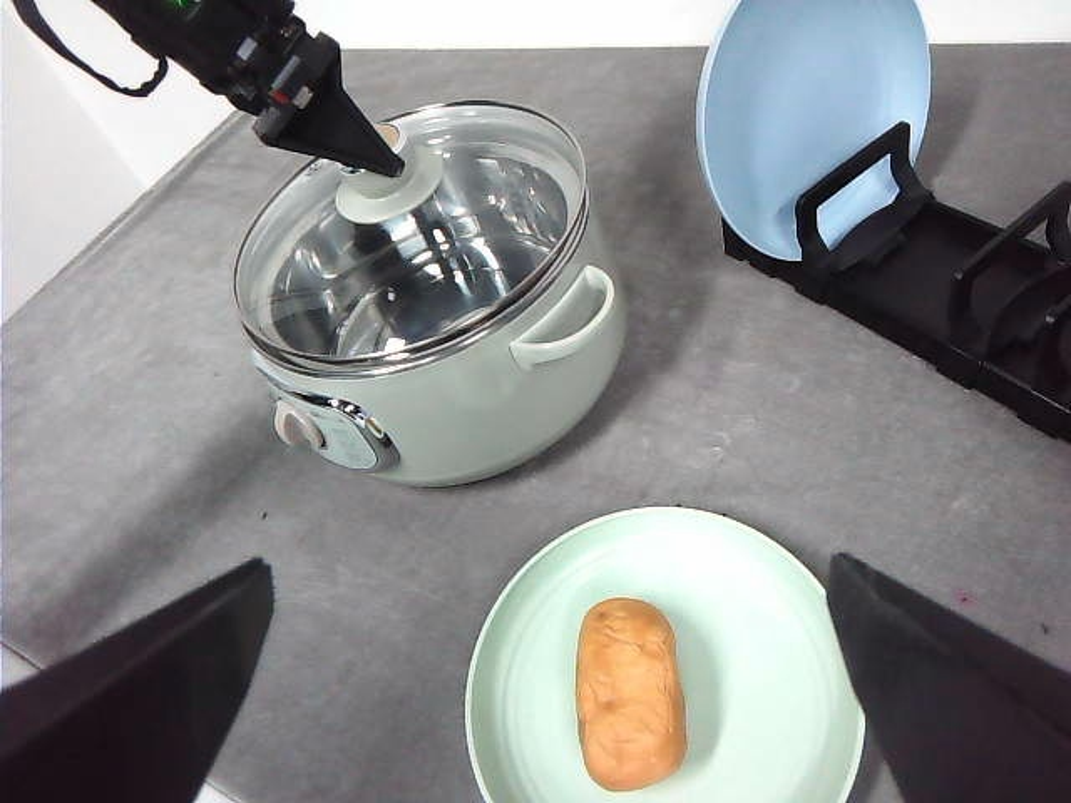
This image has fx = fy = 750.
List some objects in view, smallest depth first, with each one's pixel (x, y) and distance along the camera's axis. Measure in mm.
- bread roll: [631, 718]; 351 mm
- light green plate: [775, 716]; 378 mm
- black dish rack: [988, 305]; 487 mm
- light blue plate: [789, 91]; 518 mm
- white electric pot: [449, 323]; 596 mm

